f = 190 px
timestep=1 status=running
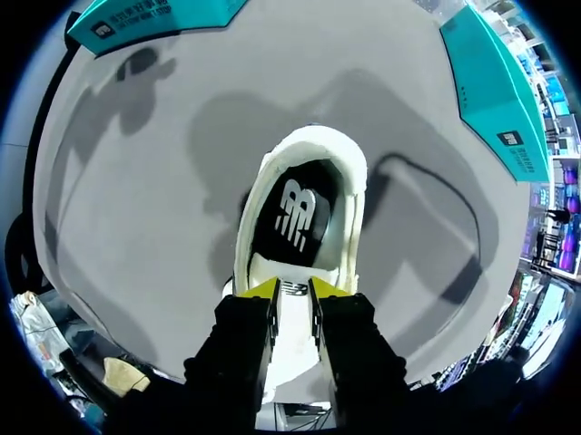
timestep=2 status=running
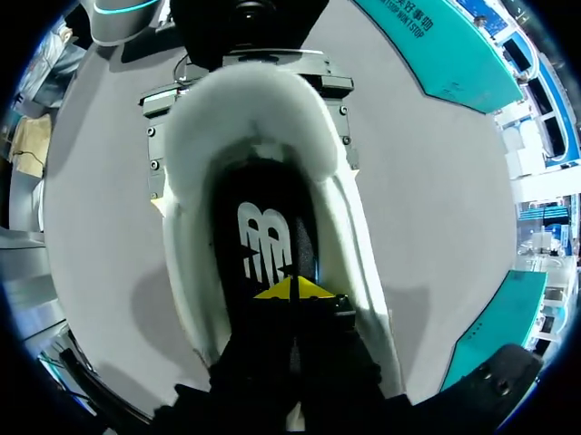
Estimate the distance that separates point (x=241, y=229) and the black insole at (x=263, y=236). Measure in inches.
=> 0.5 in
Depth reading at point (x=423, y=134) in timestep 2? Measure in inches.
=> 7.3 in
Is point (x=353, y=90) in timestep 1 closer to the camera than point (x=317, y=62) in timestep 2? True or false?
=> False
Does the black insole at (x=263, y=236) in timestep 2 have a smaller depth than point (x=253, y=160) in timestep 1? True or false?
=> True
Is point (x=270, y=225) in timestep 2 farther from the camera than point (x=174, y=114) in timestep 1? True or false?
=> False
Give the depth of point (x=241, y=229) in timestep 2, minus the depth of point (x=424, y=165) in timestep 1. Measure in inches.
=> -4.4 in
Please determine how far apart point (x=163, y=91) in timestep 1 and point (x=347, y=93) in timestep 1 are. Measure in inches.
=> 9.4 in
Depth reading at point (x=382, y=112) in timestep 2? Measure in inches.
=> 6.9 in
